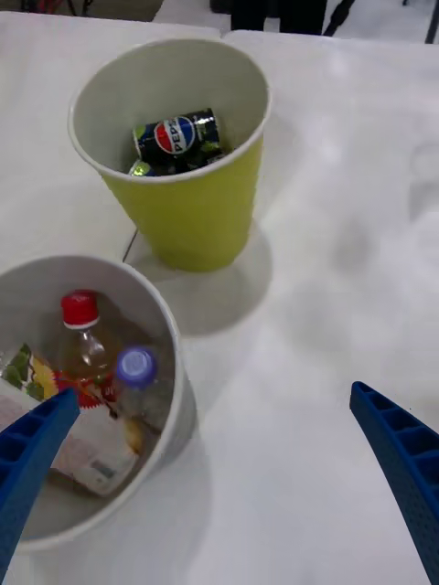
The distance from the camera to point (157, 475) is 0.425 m.
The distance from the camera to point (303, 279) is 0.510 m.
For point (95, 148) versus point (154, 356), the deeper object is point (95, 148).
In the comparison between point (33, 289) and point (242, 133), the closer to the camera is point (33, 289).
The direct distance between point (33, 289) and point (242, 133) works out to 0.304 m.
